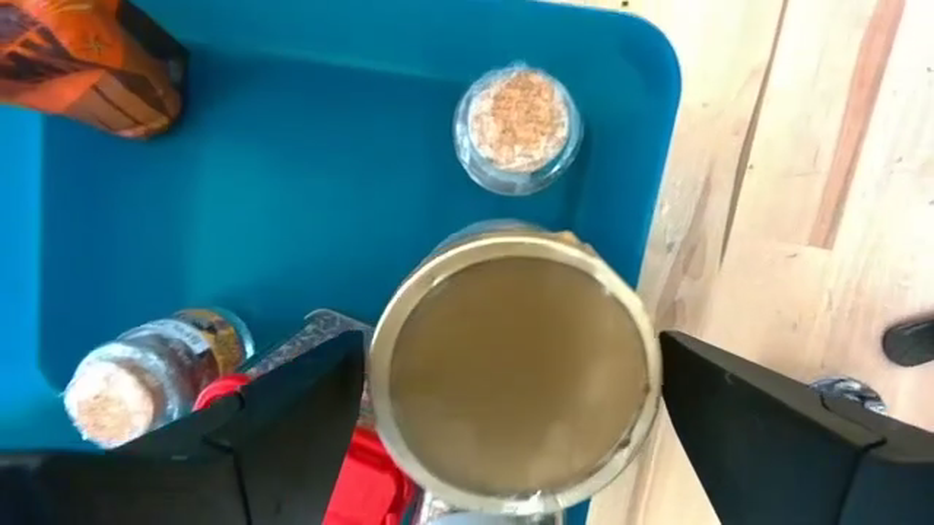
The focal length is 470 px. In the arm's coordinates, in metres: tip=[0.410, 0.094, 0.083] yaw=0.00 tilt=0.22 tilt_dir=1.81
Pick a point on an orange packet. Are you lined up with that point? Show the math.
Orange packet: at (102, 73)
Spot straight below the gripper: (514, 349)
Gap right in the picture ~ -0.139 m
Gap up in the picture ~ 0.078 m
Picture right, in the arm's axes = (cos(yaw), sin(yaw)) = (cos(0.00), sin(0.00)) = (1.000, 0.000)
Picture up, in the arm's axes = (-sin(yaw), cos(yaw)) = (0.000, 1.000)
Move = gap right * picture right + gap up * picture up = -0.139 * (1.000, 0.000) + 0.078 * (0.000, 1.000) = (-0.139, 0.078) m
Goal = tip + move = (0.410, 0.094) + (-0.139, 0.078) = (0.271, 0.172) m
Length of the move = sqrt((-0.139)**2 + 0.078**2) = 0.159 m
Lined up (within 0.02 m)? 0.159 >= 0.02, so no
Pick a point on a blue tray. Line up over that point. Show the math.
Blue tray: at (294, 191)
Spot straight below the gripper: (514, 349)
Gap right in the picture ~ -0.091 m
Gap up in the picture ~ 0.039 m
Picture right, in the arm's axes = (cos(yaw), sin(yaw)) = (cos(0.00), sin(0.00)) = (1.000, 0.000)
Picture up, in the arm's axes = (-sin(yaw), cos(yaw)) = (0.000, 1.000)
Move = gap right * picture right + gap up * picture up = -0.091 * (1.000, 0.000) + 0.039 * (0.000, 1.000) = (-0.091, 0.039) m
Goal = tip + move = (0.410, 0.094) + (-0.091, 0.039) = (0.319, 0.133) m
Length of the move = sqrt((-0.091)**2 + 0.039**2) = 0.099 m
Lined up to begin with (within 0.02 m)? 0.099 >= 0.02, so no
